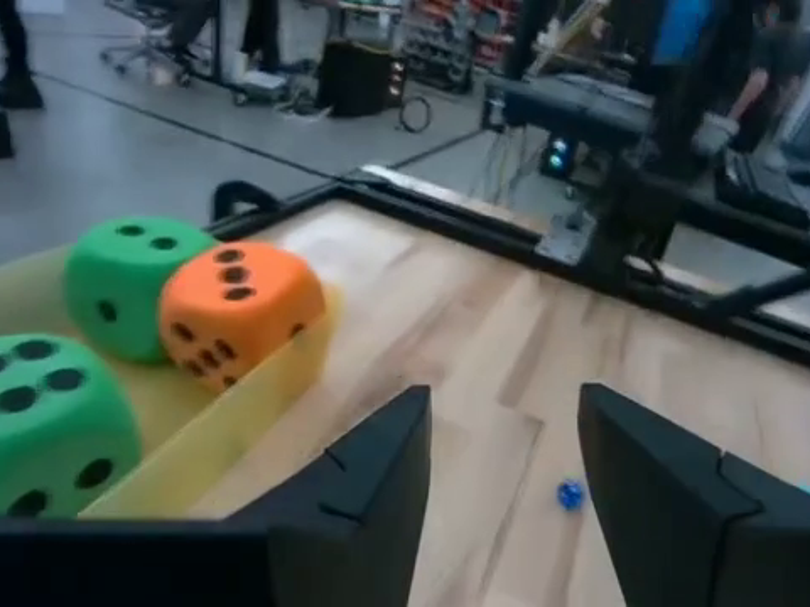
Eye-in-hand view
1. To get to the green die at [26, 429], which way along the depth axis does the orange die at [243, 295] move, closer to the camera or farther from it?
Closer.
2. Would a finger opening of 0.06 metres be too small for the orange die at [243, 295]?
Yes.
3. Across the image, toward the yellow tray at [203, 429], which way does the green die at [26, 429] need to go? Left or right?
Right.
